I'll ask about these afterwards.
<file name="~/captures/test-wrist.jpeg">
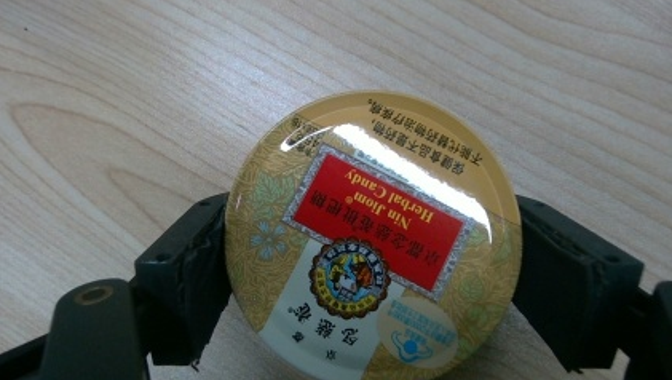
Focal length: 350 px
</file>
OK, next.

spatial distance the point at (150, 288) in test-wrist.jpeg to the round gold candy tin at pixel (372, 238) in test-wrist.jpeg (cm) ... 4
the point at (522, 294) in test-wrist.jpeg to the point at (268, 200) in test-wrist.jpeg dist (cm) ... 6
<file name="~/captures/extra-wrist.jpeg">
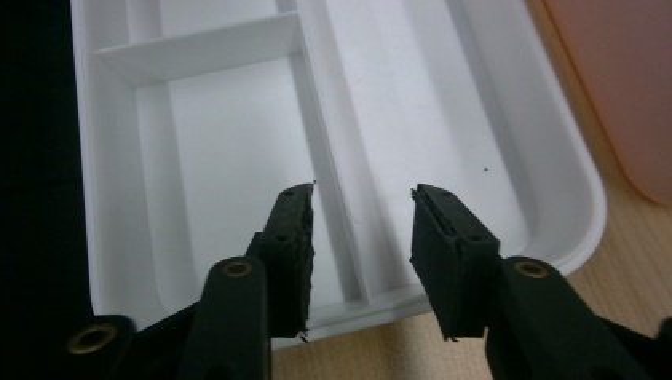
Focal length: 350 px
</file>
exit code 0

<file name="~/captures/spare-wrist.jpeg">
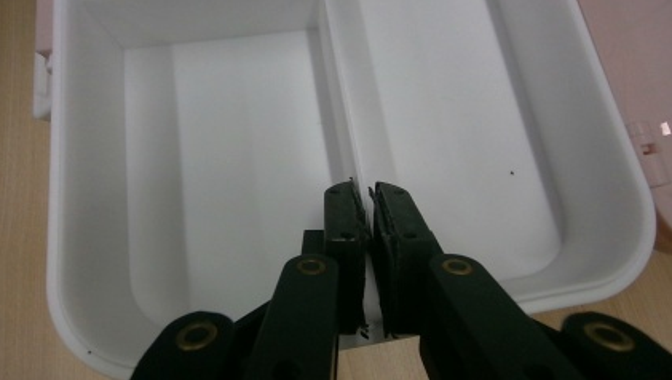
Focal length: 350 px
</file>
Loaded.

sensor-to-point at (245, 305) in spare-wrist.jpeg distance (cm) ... 18
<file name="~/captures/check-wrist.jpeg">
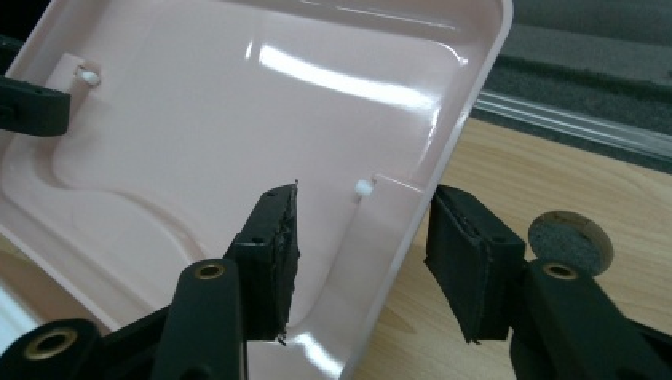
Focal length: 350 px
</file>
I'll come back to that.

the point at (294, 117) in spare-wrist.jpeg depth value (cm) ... 20
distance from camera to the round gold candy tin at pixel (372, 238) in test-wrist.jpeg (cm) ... 7
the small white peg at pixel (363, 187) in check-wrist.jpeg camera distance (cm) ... 12
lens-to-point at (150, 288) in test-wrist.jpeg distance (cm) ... 6
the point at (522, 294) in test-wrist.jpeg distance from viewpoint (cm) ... 8
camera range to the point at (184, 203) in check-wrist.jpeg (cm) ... 17
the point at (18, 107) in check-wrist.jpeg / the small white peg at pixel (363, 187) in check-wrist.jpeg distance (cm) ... 16
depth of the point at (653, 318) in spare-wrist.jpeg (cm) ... 22
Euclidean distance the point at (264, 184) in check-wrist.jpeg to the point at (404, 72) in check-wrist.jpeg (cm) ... 8
